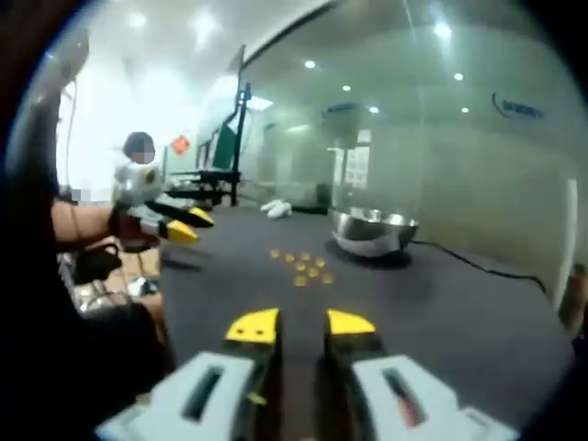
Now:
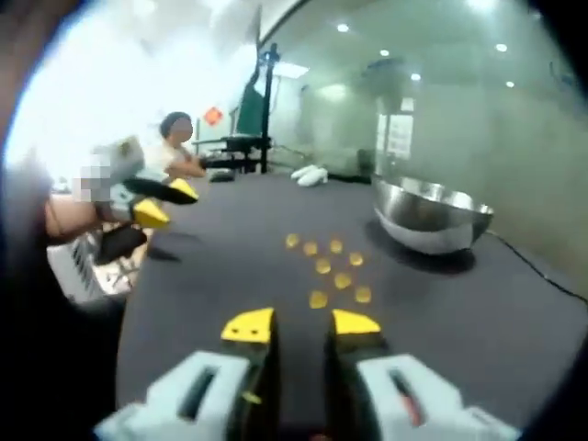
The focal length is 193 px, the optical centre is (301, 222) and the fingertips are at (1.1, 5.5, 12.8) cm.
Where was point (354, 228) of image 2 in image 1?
[317, 246]
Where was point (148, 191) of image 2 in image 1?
[170, 214]
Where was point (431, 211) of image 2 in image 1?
[371, 229]
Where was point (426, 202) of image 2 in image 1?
[368, 223]
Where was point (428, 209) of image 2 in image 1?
[369, 228]
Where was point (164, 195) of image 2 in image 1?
[184, 218]
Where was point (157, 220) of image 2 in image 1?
[189, 235]
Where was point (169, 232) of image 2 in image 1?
[181, 249]
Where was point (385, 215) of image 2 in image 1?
[338, 234]
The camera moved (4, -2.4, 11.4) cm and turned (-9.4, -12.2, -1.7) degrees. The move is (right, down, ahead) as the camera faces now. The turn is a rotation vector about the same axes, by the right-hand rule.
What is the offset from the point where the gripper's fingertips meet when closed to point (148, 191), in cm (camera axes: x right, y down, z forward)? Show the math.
In image 1: (170, 214)
Lens distortion: too large to triangulate
Estimated depth: about 19.9 cm
Right of the camera: about -20.8 cm
Down from the camera: about -4.2 cm
Offset = (right, down, depth) - fingertips = (-20.8, -4.2, 19.9) - (1.1, 5.5, 12.8) = (-21.9, -9.7, 7.1) cm
If I closed now, would that point be between the fingertips? no
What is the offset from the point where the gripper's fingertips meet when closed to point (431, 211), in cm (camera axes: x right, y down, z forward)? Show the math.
In image 1: (371, 229)
Lens distortion: too large to triangulate
Estimated depth: about 17.0 cm
Right of the camera: about 13.7 cm
Down from the camera: about -1.1 cm
Offset = (right, down, depth) - fingertips = (13.7, -1.1, 17.0) - (1.1, 5.5, 12.8) = (12.6, -6.6, 4.2) cm
If I closed now, would that point be between the fingertips? no
